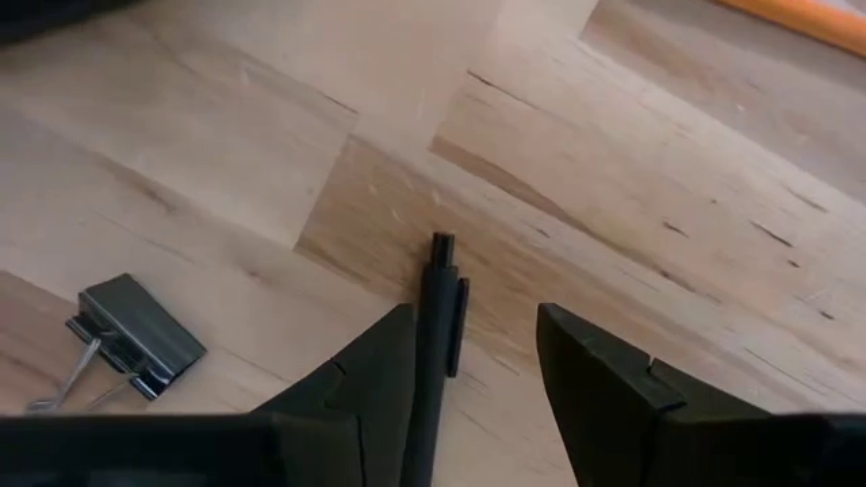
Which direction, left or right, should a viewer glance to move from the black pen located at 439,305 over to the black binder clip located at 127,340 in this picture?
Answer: left
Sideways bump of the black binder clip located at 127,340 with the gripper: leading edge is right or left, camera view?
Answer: left
